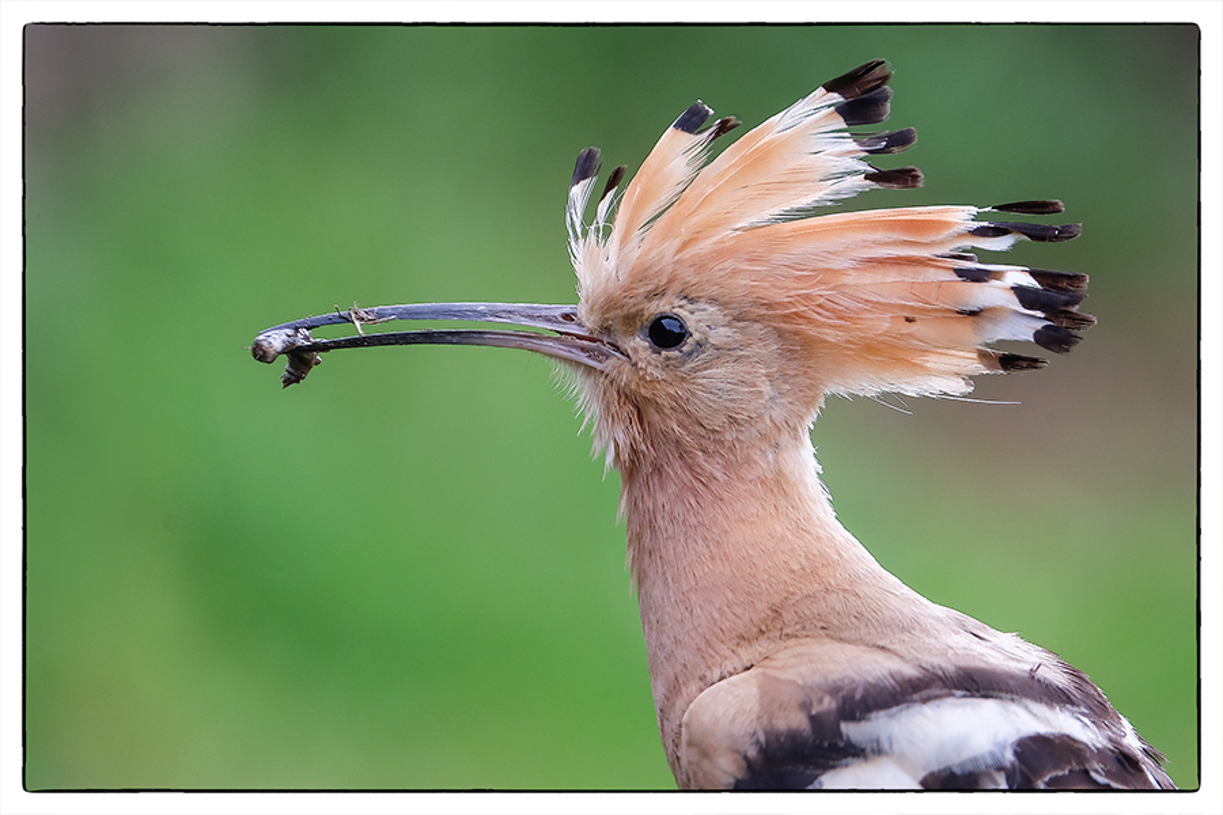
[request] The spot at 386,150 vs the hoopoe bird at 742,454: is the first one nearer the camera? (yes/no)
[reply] no
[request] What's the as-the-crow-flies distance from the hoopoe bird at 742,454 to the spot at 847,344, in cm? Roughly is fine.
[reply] 2 cm
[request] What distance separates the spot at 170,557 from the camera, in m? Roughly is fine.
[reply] 0.35 m
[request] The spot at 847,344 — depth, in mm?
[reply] 258 mm
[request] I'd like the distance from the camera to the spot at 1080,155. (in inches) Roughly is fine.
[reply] 13 in
